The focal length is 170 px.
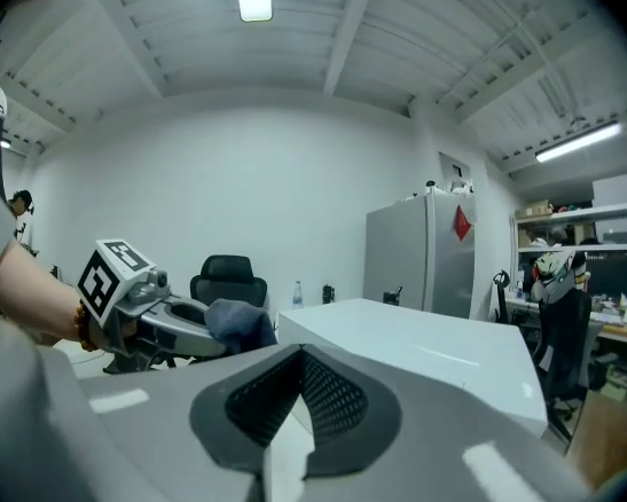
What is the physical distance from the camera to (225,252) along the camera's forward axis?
3.805 feet

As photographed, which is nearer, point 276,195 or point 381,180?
point 276,195

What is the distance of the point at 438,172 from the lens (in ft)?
4.148

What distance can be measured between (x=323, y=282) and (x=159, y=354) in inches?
45.89

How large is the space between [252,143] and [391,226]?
1.210 metres

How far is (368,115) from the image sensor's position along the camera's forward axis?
141.8 cm

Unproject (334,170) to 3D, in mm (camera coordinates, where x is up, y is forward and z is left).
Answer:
(650, 1326, -169)

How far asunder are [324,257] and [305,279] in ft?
0.710

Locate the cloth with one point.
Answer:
(238, 320)

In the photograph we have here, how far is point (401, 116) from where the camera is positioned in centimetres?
149.4

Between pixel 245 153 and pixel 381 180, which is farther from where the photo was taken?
pixel 381 180

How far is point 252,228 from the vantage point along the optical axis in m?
1.202

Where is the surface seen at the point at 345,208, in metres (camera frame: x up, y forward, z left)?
(0.336, 1.326, -0.251)

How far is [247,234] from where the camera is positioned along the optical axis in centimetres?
119.3

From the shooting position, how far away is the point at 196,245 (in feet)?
3.688

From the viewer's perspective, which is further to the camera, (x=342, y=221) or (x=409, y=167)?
(x=409, y=167)

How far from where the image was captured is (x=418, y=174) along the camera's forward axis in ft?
4.825

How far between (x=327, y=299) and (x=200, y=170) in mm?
1406
